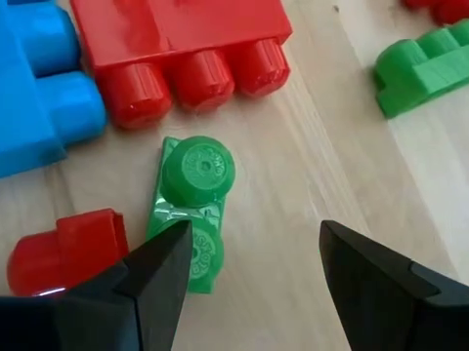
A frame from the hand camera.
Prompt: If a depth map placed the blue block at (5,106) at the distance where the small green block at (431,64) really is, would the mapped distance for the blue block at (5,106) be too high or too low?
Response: Too high

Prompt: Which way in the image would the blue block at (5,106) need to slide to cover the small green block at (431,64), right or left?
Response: Right

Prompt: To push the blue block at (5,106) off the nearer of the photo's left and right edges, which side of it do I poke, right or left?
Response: Right

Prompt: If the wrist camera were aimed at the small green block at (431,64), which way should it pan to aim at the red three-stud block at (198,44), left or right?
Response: Left

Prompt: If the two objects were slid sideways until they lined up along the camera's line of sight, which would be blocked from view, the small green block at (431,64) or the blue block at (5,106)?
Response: The small green block

